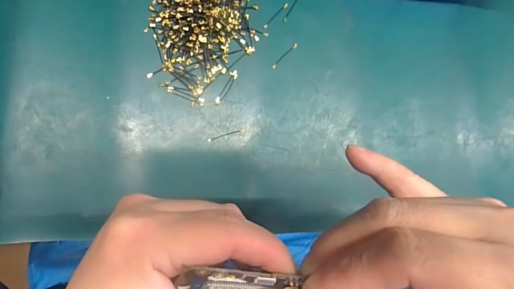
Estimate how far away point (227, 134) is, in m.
0.223
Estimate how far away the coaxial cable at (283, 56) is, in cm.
23.7
